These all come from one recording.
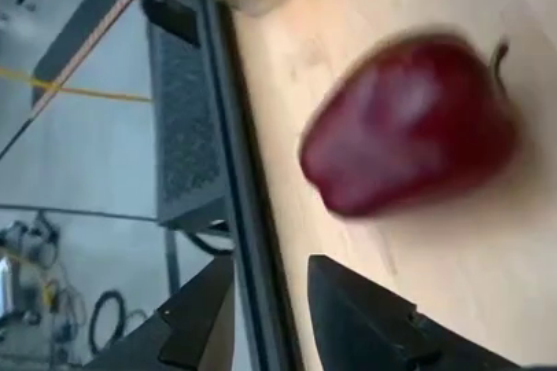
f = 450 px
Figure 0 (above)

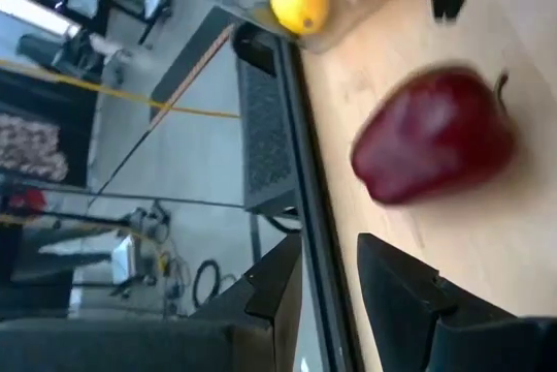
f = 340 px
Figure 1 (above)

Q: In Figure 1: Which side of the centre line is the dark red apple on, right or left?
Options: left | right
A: right
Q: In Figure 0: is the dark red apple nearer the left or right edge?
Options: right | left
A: right
